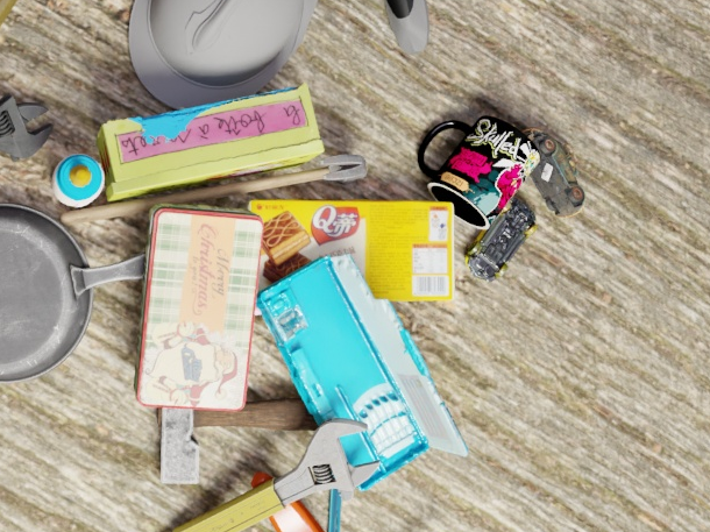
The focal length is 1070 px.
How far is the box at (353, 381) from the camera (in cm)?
105.7
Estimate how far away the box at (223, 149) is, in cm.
111.5
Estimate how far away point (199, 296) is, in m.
1.05
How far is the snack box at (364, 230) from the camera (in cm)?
116.4
